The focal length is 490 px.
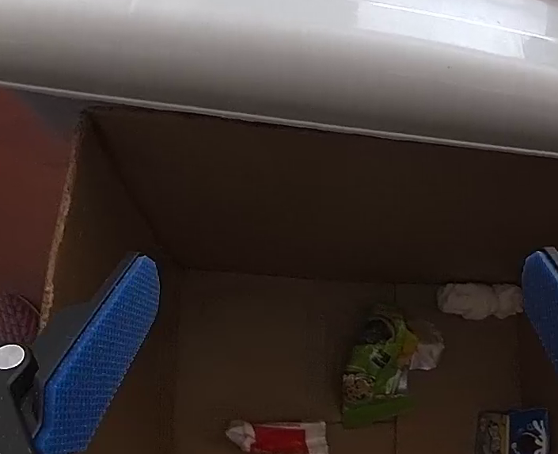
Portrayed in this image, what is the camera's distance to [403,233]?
11.50 inches

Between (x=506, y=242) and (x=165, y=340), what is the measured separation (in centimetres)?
27.0

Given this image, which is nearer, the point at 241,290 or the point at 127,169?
the point at 127,169

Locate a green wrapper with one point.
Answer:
(376, 366)

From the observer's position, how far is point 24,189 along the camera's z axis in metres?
0.478

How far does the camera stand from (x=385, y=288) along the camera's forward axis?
18.16 inches

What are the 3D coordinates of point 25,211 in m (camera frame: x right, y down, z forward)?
(-0.271, -0.004, 0.472)

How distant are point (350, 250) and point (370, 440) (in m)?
0.206

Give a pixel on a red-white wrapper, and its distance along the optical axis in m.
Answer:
(281, 437), 0.391 m

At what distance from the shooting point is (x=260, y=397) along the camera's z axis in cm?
42.9

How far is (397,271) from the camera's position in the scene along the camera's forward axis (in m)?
0.406

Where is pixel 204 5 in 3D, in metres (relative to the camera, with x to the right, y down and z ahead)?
(-0.023, -0.063, 0.130)

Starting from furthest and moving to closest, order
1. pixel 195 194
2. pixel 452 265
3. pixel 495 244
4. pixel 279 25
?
pixel 452 265
pixel 495 244
pixel 195 194
pixel 279 25

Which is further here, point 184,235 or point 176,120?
point 184,235

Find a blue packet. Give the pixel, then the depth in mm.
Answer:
(510, 445), 377 mm

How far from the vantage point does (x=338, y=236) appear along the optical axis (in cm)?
31.0

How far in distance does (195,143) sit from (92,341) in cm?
12.0

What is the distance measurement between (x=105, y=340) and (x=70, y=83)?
0.282ft

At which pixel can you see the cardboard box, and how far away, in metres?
[261,200], 0.252 metres

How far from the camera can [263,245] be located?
34.7cm

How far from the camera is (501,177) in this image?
0.662 ft
